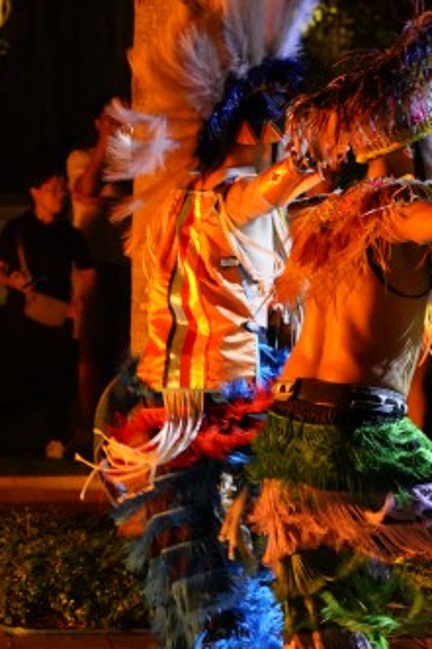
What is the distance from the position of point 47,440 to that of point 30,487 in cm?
188

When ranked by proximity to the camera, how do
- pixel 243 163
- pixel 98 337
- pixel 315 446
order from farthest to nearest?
1. pixel 98 337
2. pixel 243 163
3. pixel 315 446

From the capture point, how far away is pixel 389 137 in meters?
7.76

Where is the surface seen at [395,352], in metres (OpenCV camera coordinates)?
(0.54, 0.09, 7.81)

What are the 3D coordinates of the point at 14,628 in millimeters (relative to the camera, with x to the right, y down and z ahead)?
(-806, 1218, 10541)

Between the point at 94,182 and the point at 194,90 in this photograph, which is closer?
the point at 194,90

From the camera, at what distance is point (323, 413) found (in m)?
7.72

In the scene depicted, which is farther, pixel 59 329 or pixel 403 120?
pixel 59 329

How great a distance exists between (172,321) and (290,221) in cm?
56

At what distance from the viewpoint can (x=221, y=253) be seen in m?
9.04

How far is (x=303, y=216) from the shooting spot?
7928 mm

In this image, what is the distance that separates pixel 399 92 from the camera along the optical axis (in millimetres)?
7717

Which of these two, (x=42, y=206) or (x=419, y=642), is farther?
(x=42, y=206)

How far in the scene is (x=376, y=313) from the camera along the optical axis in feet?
25.4

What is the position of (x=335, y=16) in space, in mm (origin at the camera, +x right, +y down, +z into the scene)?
(1038, -2685, 22705)

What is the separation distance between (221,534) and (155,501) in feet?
1.42

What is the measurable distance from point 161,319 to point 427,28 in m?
1.97

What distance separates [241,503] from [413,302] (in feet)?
4.74

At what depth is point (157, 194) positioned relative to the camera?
9.42 metres

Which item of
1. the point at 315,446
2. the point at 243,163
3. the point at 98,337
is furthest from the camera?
the point at 98,337

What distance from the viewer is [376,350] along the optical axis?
7764mm

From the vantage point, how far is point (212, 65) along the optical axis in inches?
360

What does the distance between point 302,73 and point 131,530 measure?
1.90 m
